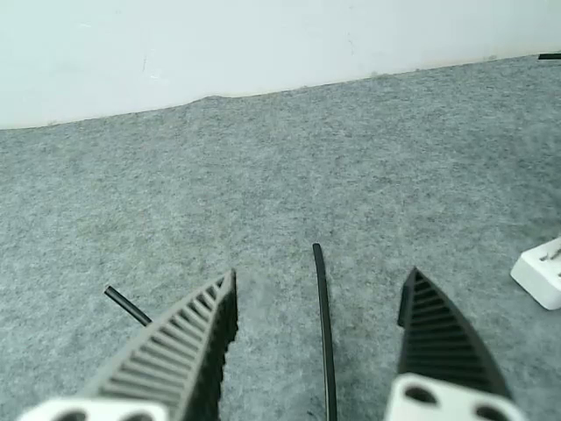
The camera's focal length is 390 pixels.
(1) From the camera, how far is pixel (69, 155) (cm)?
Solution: About 42 centimetres.
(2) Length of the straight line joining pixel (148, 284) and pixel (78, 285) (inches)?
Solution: I get 2 inches.
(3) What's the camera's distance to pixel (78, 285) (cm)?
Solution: Maybe 29 centimetres.
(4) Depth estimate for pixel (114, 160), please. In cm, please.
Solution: It's about 40 centimetres away.
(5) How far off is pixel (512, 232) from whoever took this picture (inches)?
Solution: Roughly 10 inches from the viewpoint.
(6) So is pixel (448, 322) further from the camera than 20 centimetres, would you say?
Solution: no
